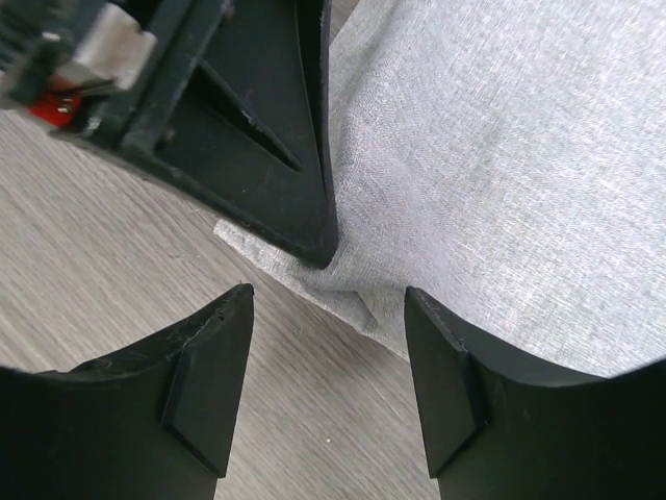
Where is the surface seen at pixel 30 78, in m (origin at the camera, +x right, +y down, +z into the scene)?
(-0.048, -0.027, 0.063)

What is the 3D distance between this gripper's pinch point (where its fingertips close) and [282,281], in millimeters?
66

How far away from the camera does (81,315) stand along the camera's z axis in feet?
0.69

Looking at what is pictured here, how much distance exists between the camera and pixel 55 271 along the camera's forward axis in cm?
21.2

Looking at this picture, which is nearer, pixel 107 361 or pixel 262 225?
pixel 107 361

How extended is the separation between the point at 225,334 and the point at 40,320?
160 mm

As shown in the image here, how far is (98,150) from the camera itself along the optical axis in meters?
0.08

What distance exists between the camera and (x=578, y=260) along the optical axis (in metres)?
0.21

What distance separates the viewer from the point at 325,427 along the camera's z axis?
20.8 cm

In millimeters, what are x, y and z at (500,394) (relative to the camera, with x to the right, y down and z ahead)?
(26, 23, 64)

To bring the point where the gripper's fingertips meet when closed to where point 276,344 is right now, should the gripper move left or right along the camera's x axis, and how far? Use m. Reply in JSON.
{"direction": "left", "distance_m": 0.027}

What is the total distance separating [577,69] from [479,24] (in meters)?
0.06

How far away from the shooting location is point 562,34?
223 millimetres

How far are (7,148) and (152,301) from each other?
0.376 feet

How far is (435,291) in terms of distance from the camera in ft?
0.65

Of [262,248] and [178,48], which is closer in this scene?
[178,48]

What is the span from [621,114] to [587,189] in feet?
0.15

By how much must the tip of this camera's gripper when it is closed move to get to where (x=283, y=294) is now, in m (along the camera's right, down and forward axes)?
(-0.024, 0.005, 0.063)

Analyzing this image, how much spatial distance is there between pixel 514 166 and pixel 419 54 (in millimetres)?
76

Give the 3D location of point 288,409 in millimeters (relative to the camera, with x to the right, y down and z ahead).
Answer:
(-23, 82, 208)

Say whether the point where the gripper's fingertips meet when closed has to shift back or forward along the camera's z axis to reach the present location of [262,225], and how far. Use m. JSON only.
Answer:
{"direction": "back", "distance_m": 0.036}

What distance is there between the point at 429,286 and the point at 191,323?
0.399ft

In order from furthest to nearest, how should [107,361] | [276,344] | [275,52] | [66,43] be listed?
[276,344] → [275,52] → [107,361] → [66,43]

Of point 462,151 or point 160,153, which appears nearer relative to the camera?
point 160,153

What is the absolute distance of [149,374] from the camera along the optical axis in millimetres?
70

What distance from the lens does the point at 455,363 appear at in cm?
8.6

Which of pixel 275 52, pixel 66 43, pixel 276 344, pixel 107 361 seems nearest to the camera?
pixel 66 43
